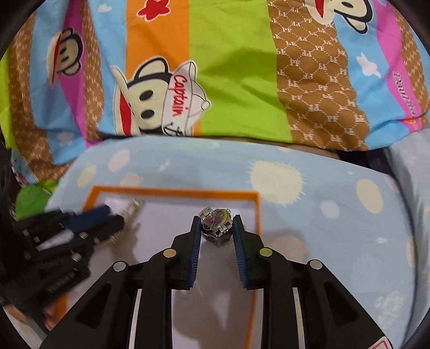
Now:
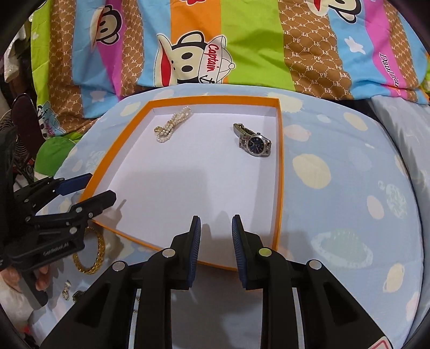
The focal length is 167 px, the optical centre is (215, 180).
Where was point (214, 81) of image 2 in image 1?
[181, 132]
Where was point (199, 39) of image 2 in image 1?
[162, 69]
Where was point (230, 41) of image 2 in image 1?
[202, 69]
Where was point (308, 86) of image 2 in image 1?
[309, 131]
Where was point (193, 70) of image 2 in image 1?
[155, 116]
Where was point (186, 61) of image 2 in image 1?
[146, 103]
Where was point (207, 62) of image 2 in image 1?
[173, 101]
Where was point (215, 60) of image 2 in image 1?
[184, 97]
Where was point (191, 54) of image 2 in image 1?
[151, 92]
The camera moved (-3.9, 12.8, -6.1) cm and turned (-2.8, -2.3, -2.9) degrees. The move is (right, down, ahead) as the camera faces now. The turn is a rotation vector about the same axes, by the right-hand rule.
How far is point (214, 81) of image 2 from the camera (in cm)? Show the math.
Same point in image 1: (181, 132)
Lens distortion: too large to triangulate
Estimated depth ≈ 33.4 cm
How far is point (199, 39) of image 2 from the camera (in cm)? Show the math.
Same point in image 1: (162, 69)
Lens distortion: too large to triangulate
Estimated depth ≈ 30.3 cm
